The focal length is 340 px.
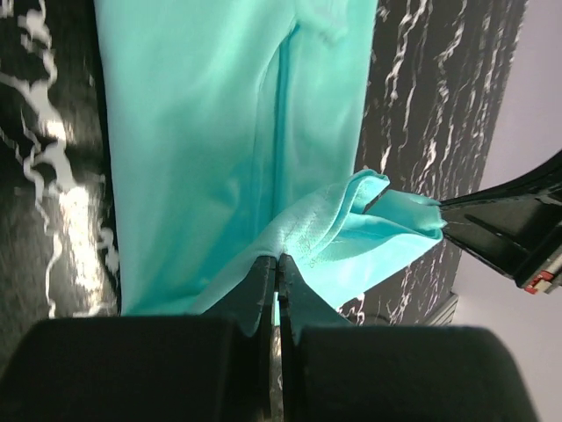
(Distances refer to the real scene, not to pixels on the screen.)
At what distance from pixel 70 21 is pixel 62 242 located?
4.31 inches

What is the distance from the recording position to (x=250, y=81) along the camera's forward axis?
0.682 feet

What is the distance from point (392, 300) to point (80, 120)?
0.50 m

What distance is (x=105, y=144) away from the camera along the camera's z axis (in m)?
0.18

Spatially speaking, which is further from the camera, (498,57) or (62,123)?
(498,57)

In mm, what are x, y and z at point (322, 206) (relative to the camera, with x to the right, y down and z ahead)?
(19, -4, 162)

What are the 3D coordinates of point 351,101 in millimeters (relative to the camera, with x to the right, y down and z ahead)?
(60, -97, 295)

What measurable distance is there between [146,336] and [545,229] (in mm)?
283

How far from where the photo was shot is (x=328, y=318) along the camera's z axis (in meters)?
0.08

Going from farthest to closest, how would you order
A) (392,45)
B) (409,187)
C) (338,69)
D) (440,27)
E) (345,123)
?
(409,187) > (440,27) > (392,45) > (345,123) > (338,69)

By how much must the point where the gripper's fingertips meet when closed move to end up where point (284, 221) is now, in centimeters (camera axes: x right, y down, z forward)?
(0.3, -1.6, 0.5)

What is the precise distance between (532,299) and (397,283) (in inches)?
15.56

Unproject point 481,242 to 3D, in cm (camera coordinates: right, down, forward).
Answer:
(15.1, 2.1, 25.7)

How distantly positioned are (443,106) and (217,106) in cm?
36.6

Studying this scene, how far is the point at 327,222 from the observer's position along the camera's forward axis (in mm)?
160

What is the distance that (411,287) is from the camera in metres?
0.58

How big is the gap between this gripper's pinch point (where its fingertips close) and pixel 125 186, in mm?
101

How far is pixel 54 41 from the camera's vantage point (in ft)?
0.51

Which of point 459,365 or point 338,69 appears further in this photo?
point 338,69

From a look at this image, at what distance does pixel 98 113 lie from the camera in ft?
0.58

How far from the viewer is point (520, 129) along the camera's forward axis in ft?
2.11

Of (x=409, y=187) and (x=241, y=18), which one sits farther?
(x=409, y=187)

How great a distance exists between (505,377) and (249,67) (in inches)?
8.08

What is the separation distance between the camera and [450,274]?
0.73 m

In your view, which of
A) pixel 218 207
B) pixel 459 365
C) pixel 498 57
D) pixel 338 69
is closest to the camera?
pixel 459 365

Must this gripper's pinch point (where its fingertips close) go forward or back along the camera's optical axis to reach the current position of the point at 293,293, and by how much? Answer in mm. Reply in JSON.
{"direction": "back", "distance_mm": 56}

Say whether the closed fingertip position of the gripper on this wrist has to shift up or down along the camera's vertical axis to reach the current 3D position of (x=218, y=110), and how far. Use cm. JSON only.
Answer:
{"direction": "up", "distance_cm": 8.2}
